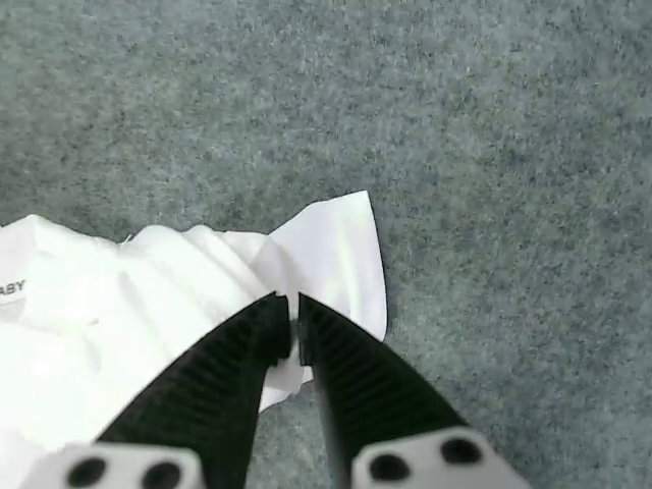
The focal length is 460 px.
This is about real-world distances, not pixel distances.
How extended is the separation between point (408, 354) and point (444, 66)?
12.2 cm

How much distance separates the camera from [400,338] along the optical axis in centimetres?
20.2

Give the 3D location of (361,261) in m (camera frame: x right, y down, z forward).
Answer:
(0.017, 0.010, 0.194)

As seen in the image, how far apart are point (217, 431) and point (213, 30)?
0.509ft

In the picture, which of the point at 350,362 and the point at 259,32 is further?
the point at 259,32

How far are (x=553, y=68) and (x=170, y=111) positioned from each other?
6.18 inches

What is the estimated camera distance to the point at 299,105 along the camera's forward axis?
0.187 meters

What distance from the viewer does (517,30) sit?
0.189 meters

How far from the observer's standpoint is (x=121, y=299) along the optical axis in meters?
0.166

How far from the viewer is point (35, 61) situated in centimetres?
18.1

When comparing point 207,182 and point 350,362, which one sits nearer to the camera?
point 350,362

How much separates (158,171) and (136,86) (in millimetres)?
34

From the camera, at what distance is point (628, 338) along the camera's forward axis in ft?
0.681

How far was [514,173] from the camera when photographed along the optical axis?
0.196 m

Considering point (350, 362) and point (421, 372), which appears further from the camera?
point (421, 372)

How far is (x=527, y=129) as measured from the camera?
19.4cm

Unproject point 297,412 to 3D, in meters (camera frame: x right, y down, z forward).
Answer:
(-0.010, 0.075, 0.201)

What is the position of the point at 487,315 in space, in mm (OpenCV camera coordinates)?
(73, 33, 202)

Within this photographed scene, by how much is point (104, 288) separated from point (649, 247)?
0.740 feet

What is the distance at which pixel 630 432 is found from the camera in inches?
8.37

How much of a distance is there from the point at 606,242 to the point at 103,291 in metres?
0.206
